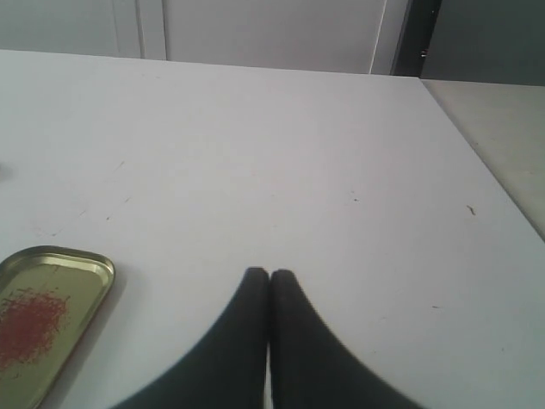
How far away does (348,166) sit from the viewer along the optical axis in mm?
472

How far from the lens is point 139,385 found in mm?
267

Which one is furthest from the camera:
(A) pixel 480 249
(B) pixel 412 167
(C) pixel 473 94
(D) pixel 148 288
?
(C) pixel 473 94

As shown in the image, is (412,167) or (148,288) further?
(412,167)

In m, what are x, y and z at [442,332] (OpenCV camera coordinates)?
(0.121, 0.091, 0.309)

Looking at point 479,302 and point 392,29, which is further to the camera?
point 392,29

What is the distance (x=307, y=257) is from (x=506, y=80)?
27.72 inches

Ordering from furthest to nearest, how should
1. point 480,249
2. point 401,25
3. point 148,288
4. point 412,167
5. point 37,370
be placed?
point 401,25 → point 412,167 → point 480,249 → point 148,288 → point 37,370

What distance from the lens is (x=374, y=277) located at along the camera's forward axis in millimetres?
345

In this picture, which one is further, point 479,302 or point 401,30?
point 401,30

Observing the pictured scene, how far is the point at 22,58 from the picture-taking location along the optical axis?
672mm

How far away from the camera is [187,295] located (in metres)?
0.321

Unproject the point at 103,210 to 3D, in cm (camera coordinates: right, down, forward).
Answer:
(-15.5, 0.5, 39.2)

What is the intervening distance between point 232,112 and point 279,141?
0.095 meters

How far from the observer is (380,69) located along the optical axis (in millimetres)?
820

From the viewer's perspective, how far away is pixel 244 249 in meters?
0.362

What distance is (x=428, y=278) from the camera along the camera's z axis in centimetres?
34.8

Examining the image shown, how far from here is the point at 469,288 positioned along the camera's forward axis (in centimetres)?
34.3

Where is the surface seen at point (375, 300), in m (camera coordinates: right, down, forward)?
(0.078, 0.073, 0.328)

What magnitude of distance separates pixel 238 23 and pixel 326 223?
531 mm

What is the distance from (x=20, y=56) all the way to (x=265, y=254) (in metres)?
0.580

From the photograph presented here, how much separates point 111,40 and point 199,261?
0.609 meters

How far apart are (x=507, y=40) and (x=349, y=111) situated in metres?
0.434
